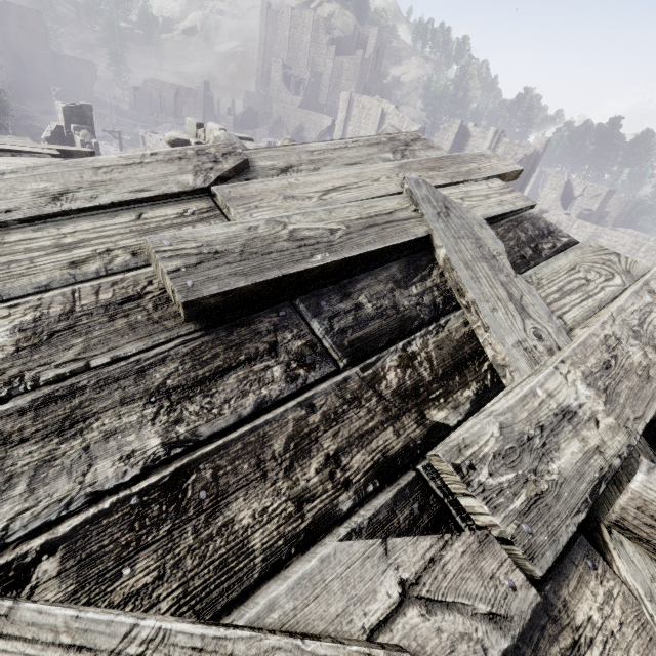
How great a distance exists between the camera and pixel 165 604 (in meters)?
1.11

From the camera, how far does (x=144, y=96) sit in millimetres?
52375

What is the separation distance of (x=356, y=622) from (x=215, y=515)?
2.03 ft

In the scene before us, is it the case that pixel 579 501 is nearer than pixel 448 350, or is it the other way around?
pixel 579 501

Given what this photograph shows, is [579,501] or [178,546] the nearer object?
[178,546]

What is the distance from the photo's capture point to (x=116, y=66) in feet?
197

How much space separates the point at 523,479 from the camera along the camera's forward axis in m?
1.46

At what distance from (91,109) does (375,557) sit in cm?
2303

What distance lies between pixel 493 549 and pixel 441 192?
2.96 m

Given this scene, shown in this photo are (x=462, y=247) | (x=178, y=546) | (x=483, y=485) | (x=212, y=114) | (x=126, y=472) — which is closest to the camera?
(x=178, y=546)

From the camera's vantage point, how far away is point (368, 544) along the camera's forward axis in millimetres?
1188

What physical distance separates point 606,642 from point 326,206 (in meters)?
2.71

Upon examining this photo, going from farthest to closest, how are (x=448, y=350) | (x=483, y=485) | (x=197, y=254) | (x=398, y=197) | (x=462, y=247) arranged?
(x=398, y=197), (x=462, y=247), (x=448, y=350), (x=197, y=254), (x=483, y=485)

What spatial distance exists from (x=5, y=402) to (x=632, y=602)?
275 centimetres

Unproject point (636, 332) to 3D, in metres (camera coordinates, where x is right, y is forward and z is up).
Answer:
(2.22, 2.36, -0.03)

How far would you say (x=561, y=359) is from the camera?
1.94 m

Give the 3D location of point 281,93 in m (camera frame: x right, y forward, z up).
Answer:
(-7.55, 53.12, 37.93)

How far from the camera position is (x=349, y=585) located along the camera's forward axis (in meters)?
1.11

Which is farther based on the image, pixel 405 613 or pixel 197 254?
pixel 197 254

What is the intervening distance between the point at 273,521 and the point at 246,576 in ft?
0.64

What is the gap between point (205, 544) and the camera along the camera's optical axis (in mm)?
1229

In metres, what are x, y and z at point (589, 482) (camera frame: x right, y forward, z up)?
(1.21, 1.51, -0.71)

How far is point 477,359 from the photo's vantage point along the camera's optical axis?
2.05 metres
